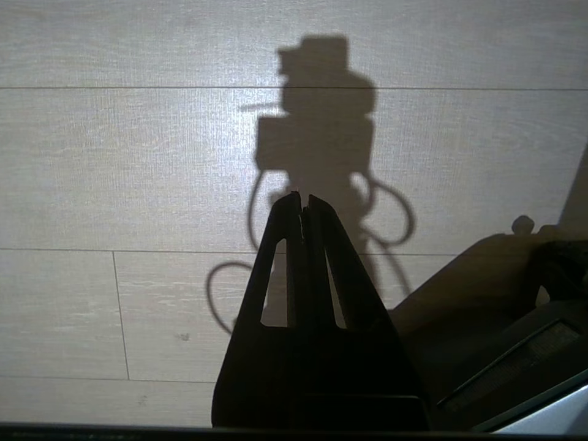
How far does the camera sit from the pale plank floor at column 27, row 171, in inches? 18.0 in
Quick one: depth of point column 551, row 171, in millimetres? 484 mm
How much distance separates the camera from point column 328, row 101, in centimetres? 45.1 cm
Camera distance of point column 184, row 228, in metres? 0.484 m
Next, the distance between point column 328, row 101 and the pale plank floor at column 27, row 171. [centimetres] 36.4 cm
